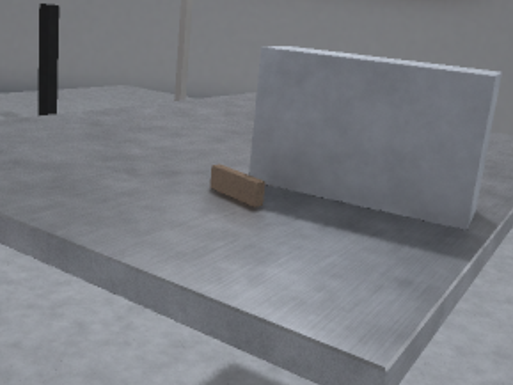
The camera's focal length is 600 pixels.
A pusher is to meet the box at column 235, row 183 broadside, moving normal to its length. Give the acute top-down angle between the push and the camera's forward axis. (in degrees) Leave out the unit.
47
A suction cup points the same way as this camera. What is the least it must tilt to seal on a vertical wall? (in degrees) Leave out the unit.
17
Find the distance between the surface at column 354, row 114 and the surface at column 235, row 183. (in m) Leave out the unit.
0.15
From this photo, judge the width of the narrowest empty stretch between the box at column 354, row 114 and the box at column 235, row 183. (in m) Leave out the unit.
0.05
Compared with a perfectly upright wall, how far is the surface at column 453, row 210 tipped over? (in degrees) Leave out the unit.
0
